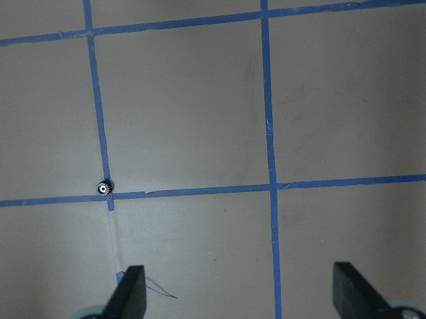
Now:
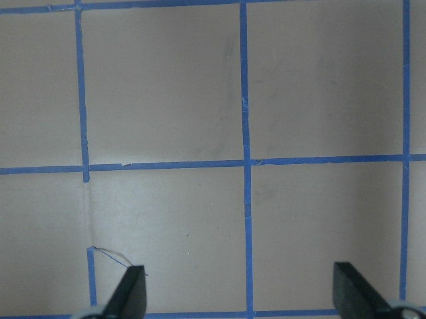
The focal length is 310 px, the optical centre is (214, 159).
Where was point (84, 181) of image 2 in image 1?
[109, 209]
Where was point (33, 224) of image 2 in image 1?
[62, 252]
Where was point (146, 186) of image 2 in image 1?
[171, 213]
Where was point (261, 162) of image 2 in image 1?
[287, 186]
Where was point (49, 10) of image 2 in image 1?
[60, 37]
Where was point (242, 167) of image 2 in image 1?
[268, 192]
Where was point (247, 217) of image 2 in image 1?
[274, 241]
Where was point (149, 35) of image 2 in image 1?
[166, 58]
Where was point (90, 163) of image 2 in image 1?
[113, 191]
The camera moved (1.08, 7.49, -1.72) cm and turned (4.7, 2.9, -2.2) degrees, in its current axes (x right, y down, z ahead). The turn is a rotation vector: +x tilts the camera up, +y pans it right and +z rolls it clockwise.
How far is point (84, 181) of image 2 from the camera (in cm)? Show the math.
In image 1: (109, 209)
Lens distortion: small
Without the rotation = (109, 209) rotated by (-4.7, -2.9, 2.2) degrees = (87, 232)
Disparity in y = 232 - 181 = 51 px
Pixels from centre = 232 - 159 = 73 px
Depth = (focal length * move down - pixels from centre * move ahead) / disparity = (310 * 7.49 - 73 * (-1.72)) / 51 = (2321.9 - (-125.56)) / 51 = 2447.46 / 51 = 48.0 cm
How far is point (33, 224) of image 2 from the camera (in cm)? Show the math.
In image 1: (62, 252)
Lens distortion: small
Without the rotation = (62, 252) rotated by (-4.7, -2.9, 2.2) degrees = (33, 277)
Disparity in y = 277 - 224 = 53 px
Pixels from centre = 277 - 159 = 118 px
Depth = (focal length * move down - pixels from centre * move ahead) / disparity = (310 * 7.49 - 118 * (-1.72)) / 53 = (2321.9 - (-202.96)) / 53 = 2524.86 / 53 = 47.6 cm
